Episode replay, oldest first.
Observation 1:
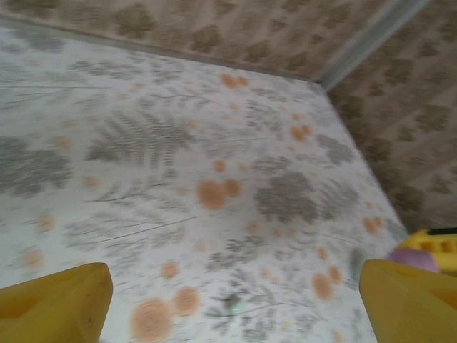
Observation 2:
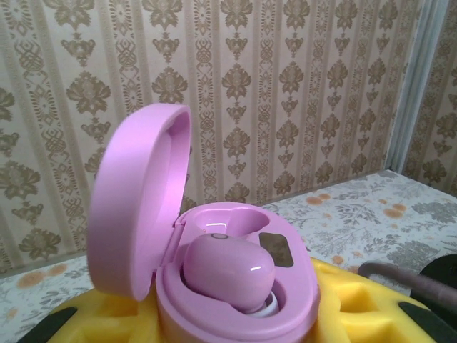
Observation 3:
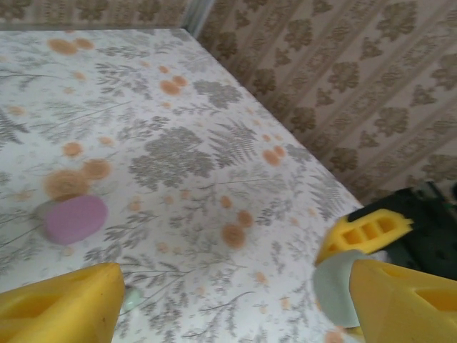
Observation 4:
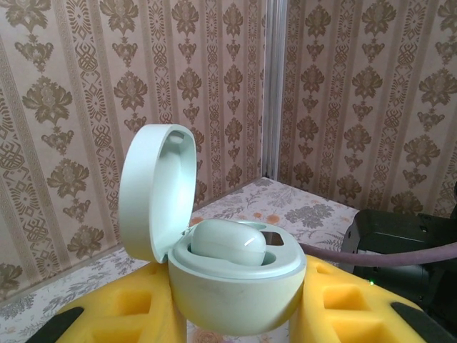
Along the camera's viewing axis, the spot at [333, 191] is 0.789 m out.
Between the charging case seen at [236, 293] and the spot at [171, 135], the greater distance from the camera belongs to the spot at [171, 135].
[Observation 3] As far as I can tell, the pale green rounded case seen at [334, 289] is 0.154 m from the camera.
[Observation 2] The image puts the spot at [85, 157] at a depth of 0.512 m.
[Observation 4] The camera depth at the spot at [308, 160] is 0.819 m.
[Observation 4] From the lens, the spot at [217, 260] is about 0.068 m away.
